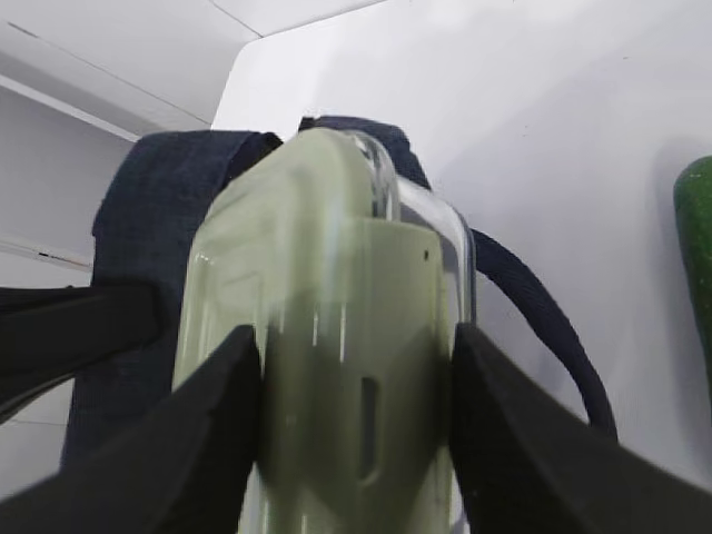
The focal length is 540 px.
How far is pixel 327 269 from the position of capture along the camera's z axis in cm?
10.3

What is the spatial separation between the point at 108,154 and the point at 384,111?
0.78m

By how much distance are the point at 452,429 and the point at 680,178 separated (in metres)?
0.23

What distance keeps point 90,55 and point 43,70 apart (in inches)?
4.72

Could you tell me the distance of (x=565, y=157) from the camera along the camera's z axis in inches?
14.51

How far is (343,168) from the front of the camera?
0.11 meters

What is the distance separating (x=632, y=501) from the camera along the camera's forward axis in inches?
2.39

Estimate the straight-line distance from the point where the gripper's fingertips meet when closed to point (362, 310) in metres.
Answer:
0.03

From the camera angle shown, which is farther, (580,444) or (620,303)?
(620,303)

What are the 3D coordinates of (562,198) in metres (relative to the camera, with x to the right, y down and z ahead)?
(0.134, -0.032, 0.361)

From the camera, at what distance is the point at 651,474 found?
0.07m

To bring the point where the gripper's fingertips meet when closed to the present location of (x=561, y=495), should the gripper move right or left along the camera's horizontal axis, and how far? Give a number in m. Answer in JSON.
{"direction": "right", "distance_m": 0.024}

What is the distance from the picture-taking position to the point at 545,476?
6.6cm

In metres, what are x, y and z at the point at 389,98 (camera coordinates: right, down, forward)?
(0.030, -0.141, 0.519)

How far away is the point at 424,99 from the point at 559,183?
0.542 ft

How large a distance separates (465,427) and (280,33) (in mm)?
696

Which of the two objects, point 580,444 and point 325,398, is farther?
point 325,398

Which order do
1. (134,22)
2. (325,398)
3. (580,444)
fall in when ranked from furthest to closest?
(134,22), (325,398), (580,444)

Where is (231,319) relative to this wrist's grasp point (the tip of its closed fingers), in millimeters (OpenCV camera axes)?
(-31, -7, 17)

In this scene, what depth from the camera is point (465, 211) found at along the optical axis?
0.41 metres

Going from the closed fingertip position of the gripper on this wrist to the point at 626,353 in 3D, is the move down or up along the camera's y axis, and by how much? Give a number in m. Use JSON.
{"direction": "down", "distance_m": 0.034}

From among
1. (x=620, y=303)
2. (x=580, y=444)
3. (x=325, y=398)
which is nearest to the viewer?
(x=580, y=444)

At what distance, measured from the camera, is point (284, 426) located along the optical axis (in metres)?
0.10

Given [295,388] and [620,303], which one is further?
[620,303]

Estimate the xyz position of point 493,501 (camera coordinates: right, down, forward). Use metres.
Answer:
(0.021, 0.040, 0.086)

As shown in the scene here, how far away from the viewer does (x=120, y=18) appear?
0.72 meters

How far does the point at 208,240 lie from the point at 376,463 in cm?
8.8
